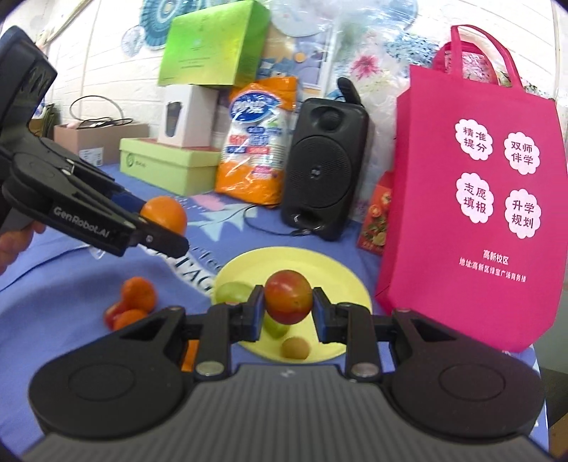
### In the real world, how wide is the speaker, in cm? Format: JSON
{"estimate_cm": 12.4}

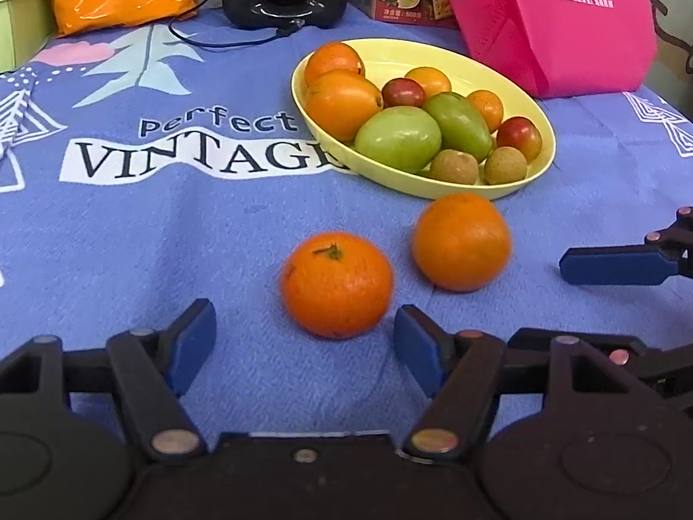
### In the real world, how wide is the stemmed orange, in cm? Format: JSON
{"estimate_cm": 4.1}

